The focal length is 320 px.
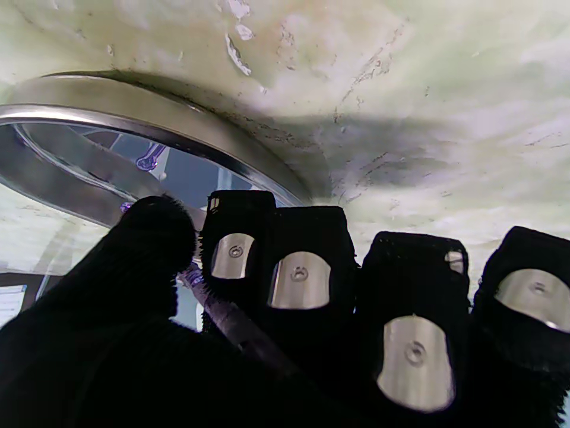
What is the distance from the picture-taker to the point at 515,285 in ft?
0.22

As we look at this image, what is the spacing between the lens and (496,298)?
0.07 meters

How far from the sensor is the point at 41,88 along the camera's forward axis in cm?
10.4

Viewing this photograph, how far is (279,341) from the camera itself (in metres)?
0.07

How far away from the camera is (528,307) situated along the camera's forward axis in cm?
6.3

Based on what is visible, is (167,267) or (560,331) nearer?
(560,331)

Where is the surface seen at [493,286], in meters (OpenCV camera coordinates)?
(0.048, 0.017, 0.071)

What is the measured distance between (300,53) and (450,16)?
0.04m

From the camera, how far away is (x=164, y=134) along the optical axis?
10.4 centimetres

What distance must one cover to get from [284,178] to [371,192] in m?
0.05

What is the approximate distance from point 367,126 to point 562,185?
0.298 ft

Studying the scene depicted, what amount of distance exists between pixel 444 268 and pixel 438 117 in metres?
0.05

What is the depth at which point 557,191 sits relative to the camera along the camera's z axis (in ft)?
0.42

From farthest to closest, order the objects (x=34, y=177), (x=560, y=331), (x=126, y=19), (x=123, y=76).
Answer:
(x=34, y=177)
(x=123, y=76)
(x=126, y=19)
(x=560, y=331)

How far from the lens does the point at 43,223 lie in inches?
11.65

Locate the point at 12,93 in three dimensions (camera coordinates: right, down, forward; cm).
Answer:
(-8.7, -3.9, 11.3)

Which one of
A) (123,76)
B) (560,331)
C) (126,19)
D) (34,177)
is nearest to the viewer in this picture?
(560,331)

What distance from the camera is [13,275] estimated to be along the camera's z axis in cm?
77.0

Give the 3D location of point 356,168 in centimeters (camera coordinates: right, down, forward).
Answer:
(3.1, -1.9, 13.6)

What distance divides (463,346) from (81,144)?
166 mm

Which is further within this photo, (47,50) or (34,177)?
(34,177)

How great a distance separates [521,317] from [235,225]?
7.4 centimetres

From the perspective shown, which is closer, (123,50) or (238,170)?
(123,50)
